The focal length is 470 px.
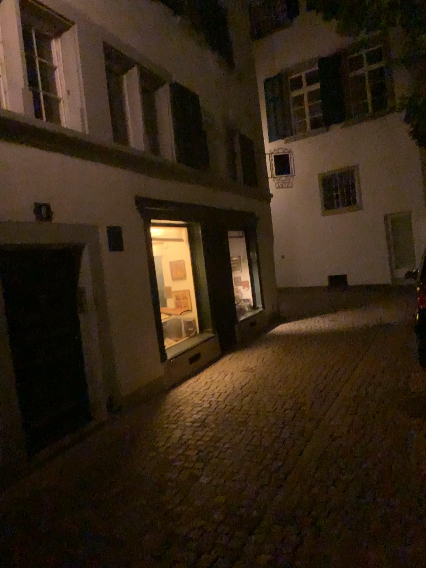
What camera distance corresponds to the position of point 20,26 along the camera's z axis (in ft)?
14.5

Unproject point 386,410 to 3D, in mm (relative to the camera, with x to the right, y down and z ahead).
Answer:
(1641, 1251, 4445)

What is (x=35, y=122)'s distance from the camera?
4.25m

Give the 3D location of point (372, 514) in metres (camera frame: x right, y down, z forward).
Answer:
(0.95, 1.41, 2.80)

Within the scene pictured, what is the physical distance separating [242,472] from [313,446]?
0.69 m

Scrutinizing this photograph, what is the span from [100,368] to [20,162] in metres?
2.22

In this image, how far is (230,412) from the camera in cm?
483

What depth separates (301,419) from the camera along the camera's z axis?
4496mm

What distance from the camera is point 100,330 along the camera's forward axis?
4.99m

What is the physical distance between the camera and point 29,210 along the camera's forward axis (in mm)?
4121

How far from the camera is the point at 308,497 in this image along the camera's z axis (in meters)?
3.11

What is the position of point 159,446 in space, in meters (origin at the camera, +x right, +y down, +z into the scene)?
(-0.46, 1.49, 4.18)

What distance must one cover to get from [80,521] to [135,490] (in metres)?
0.47

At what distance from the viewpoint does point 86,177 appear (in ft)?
16.1

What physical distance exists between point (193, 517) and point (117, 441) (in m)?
1.54

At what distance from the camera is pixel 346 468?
135 inches
